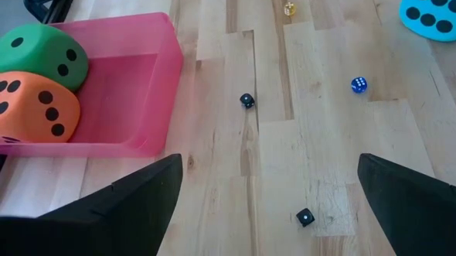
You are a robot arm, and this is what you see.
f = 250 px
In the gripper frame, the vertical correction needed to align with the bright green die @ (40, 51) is 0.029 metres up.
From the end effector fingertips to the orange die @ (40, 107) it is 0.323 metres.
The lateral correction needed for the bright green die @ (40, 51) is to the left.
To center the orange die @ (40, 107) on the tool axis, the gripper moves 0.262 metres left and 0.033 metres down.
